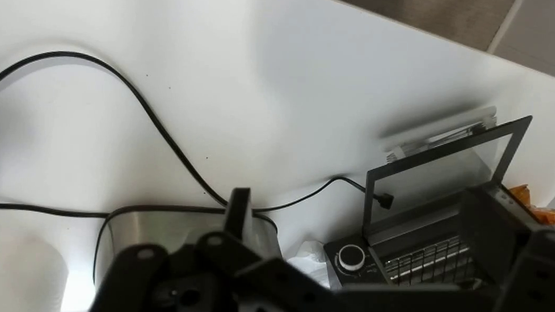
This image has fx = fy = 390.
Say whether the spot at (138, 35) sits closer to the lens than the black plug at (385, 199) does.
yes
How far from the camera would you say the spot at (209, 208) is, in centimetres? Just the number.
57.3
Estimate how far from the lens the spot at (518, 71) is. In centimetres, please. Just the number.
59.6
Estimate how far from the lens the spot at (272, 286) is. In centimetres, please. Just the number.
8.8
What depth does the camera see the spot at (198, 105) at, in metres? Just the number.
0.483
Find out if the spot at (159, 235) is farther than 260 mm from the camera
yes
